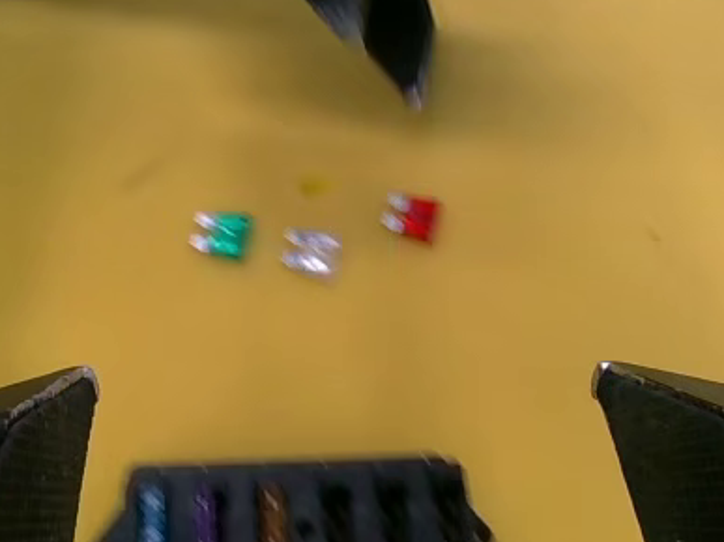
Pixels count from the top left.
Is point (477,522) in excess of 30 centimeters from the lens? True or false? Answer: false
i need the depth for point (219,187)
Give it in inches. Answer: 10.4 inches
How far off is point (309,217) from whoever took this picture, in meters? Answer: 0.265 meters
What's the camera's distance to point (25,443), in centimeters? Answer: 7.2 centimeters
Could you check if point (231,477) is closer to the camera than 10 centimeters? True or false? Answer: false
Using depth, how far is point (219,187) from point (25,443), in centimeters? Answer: 19.7 centimeters
